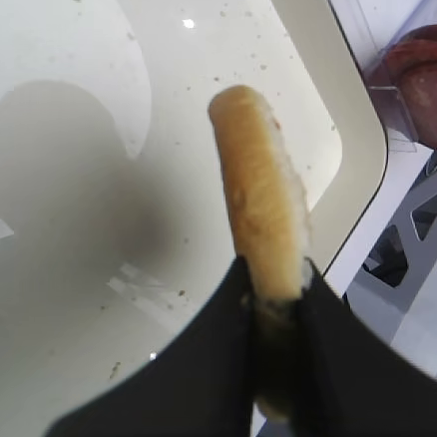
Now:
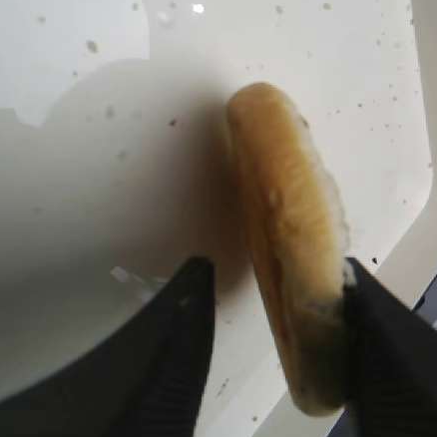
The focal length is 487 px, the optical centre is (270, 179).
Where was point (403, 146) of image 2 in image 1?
[290, 113]
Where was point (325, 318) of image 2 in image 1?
moved
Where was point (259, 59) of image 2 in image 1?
[66, 52]
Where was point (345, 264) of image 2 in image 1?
on the gripper
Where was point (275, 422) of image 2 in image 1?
hidden
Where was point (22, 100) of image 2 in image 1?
out of view
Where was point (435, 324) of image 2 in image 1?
[424, 287]
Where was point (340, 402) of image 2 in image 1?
on the gripper
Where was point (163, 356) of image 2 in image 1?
on the gripper
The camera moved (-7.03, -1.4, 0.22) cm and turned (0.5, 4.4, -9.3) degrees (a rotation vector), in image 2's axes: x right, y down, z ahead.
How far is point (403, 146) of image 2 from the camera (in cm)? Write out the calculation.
Match in image 1: (290, 113)
Lens distortion: small
With the camera's turn undone = (290, 113) rotated by (-0.5, -4.4, 9.3) degrees = (263, 118)
Parallax in x = 263 - 403 = -140 px
Pixels from centre = 263 - 270 = -7 px
Depth = (focal length · move right - pixels from centre · move ahead) / parallax = (487 · (-7.03) - (-7) · 0.22) / (-140) = (-3423.61 - (-1.54)) / (-140) = -3422.07 / (-140) = 24.4 cm
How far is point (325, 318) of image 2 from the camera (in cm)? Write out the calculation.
Match in image 1: it moved, so can't triangulate
Depth by eye ≈ 10.0 cm
